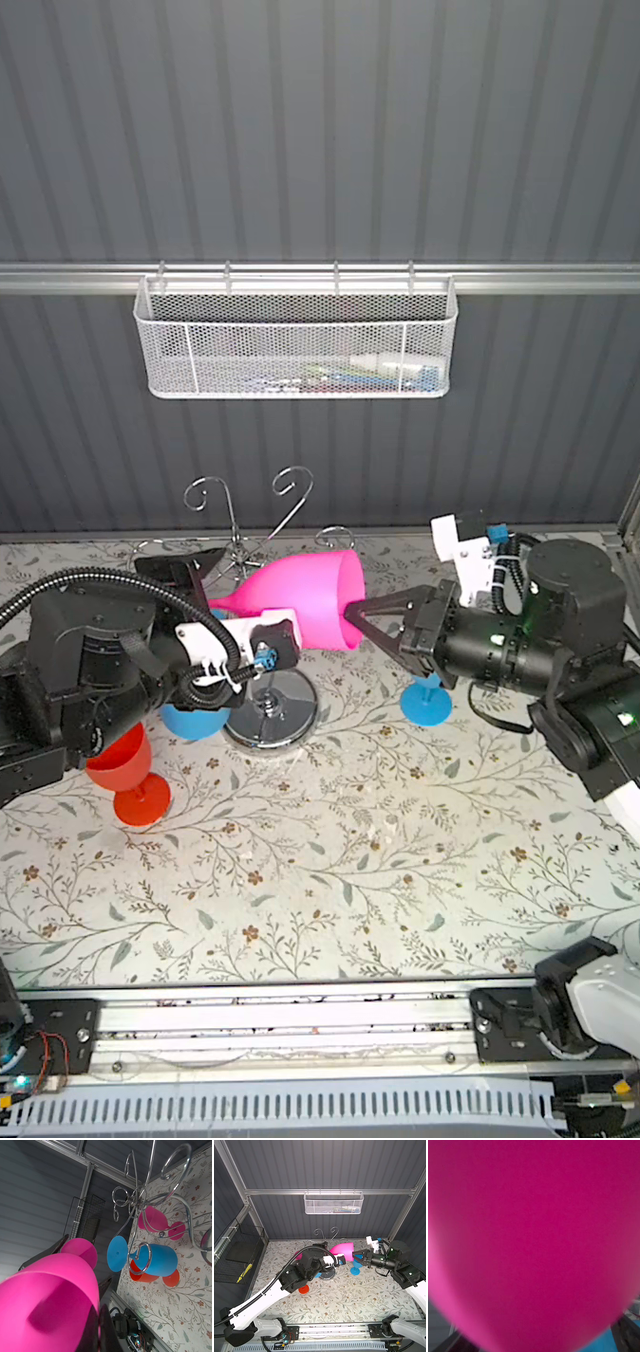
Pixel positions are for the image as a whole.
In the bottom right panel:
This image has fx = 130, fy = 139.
Input: What's the distance from my viewpoint to the surface at (613, 1317), in millimetres?
Output: 79 millimeters.
Input: Depth order question: does the surface at (629, 1327) come after the surface at (436, 1313) going away from the camera? Answer yes or no.
Output: No.
Input: What distance is the surface at (631, 1344) from the camera at, in millimetres?
Output: 70 millimeters.
Input: dist the surface at (436, 1313) to the surface at (631, 1344), in millimetres?
Output: 623 millimeters.
Input: delta depth the surface at (437, 1307) vs the surface at (591, 1344), in millimetres?
Output: 372 millimeters.
Input: What's the depth of the surface at (467, 1342) in this frame, in millimetres?
Output: 80 millimeters.
Input: What distance separates the surface at (591, 1344) from the surface at (467, 1342), in millimetres?
Output: 128 millimeters.
